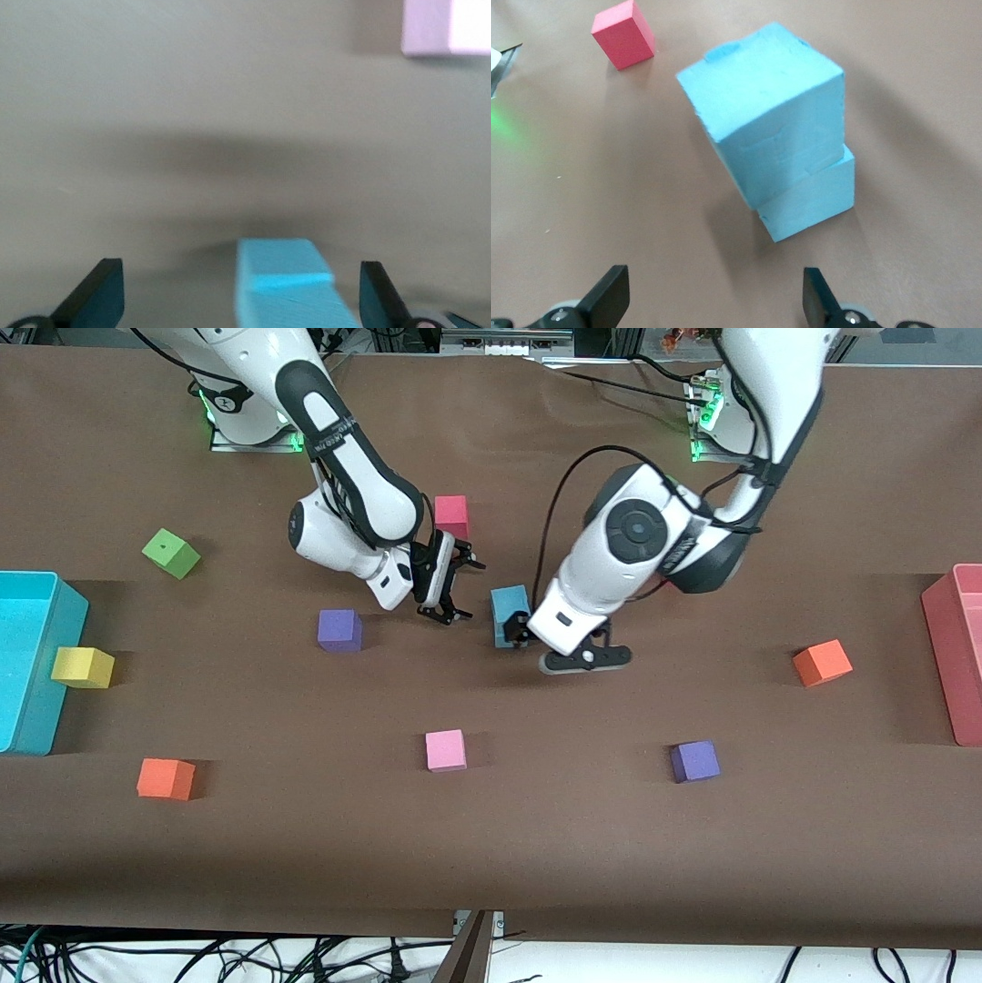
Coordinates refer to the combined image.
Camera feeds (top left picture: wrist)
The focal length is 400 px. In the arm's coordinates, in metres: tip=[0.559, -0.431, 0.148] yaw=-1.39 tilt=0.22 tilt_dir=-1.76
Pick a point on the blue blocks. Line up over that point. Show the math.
Blue blocks: pixel (291, 299)
Spot straight below the gripper: (214, 164)
Offset right in the image: about 0.040 m
Offset up in the image: about -0.070 m
Image right, in the arm's axes = (cos(yaw), sin(yaw)) = (cos(-1.39), sin(-1.39)) = (0.180, -0.984)
Image up, in the arm's axes = (-sin(yaw), cos(yaw)) = (0.984, 0.180)
Move = offset right * image right + offset up * image up = 0.040 * (0.180, -0.984) + (-0.070) * (0.984, 0.180) = (-0.062, -0.052) m
Goal = tip + move = (0.559, -0.431) + (-0.062, -0.052) = (0.497, -0.483) m
Length of the move = sqrt((-0.062)^2 + (-0.052)^2) = 0.081 m
Lined up before moving (within 0.02 m)? 0.081 >= 0.02, so no
